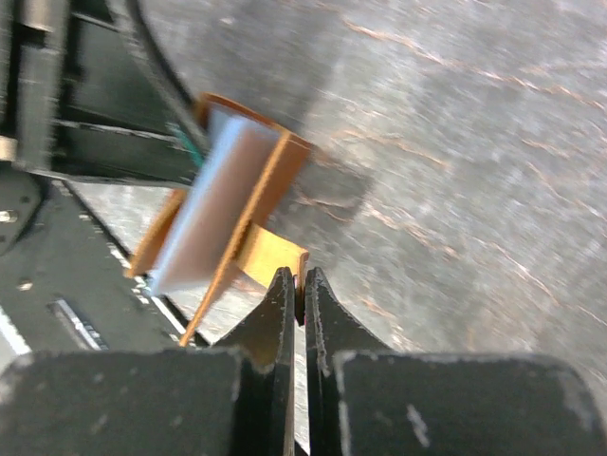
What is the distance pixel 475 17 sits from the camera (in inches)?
8.00

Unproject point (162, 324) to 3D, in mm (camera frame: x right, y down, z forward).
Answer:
(-94, 64, 273)

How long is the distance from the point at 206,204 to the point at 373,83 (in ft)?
0.370

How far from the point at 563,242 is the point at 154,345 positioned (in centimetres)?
25.0

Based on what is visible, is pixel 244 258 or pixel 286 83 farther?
pixel 286 83

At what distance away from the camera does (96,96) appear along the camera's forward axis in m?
0.165

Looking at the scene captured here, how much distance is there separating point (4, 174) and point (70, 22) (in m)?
0.231

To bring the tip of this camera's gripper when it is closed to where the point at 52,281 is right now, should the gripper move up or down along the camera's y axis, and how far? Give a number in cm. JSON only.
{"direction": "down", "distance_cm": 2.3}

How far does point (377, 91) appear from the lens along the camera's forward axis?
0.725ft

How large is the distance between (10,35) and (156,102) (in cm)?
5.3

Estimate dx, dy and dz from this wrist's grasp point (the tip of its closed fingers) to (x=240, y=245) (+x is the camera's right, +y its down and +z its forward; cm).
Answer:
(-2.7, -1.0, 3.1)

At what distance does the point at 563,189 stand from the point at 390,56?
4.30 inches

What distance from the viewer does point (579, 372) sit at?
0.619 ft

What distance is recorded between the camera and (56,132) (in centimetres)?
15.8

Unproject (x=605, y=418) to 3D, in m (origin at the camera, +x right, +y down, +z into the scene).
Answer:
(0.139, 0.087, 0.185)

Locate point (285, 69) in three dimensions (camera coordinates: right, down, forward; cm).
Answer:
(-1.1, -9.2, 24.0)

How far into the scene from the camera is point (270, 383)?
1.75 inches

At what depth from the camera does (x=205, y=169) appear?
0.186 m

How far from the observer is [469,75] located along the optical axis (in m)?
0.204

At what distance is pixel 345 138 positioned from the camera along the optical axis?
0.746 feet

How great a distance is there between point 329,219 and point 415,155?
0.058 m

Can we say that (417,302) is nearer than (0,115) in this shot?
No

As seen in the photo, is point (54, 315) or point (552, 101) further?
point (54, 315)

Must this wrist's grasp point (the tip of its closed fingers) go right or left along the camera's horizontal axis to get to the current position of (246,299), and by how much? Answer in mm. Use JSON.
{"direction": "left", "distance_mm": 34}

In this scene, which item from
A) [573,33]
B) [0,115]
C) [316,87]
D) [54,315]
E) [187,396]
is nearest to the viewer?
[187,396]

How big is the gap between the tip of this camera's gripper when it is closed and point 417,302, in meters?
0.092

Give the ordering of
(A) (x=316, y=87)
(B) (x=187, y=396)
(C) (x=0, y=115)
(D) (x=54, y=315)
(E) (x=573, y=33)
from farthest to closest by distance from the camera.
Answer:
1. (D) (x=54, y=315)
2. (A) (x=316, y=87)
3. (E) (x=573, y=33)
4. (C) (x=0, y=115)
5. (B) (x=187, y=396)
